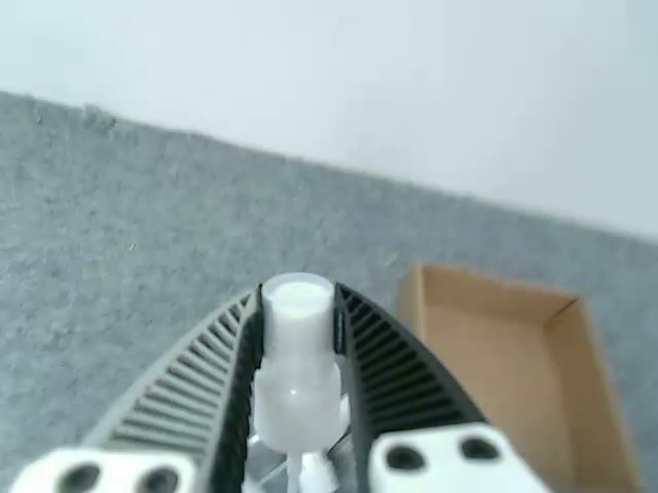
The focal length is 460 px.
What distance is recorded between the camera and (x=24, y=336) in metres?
0.330

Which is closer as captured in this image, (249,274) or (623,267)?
(249,274)

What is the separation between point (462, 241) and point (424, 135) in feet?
0.397

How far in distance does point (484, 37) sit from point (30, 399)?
44.5 centimetres

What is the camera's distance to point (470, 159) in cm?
50.0

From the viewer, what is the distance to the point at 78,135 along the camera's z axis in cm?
48.1

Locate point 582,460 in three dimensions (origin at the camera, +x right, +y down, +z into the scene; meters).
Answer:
(0.200, 0.167, 0.365)

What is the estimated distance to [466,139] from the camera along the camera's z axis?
48.1 centimetres

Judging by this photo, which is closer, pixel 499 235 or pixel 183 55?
pixel 183 55

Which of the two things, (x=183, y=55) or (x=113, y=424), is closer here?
(x=113, y=424)

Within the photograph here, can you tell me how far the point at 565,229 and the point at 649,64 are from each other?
0.662ft

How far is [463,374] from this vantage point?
0.391 metres

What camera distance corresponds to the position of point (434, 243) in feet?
1.603

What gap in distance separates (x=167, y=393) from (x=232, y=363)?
14 mm

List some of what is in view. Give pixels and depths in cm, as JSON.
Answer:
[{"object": "white wall", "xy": [411, 92], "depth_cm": 44.6}]

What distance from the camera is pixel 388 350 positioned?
10.3 cm

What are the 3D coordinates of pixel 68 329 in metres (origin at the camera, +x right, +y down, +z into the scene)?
(-0.190, 0.059, 0.340)

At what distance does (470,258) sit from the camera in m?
0.487
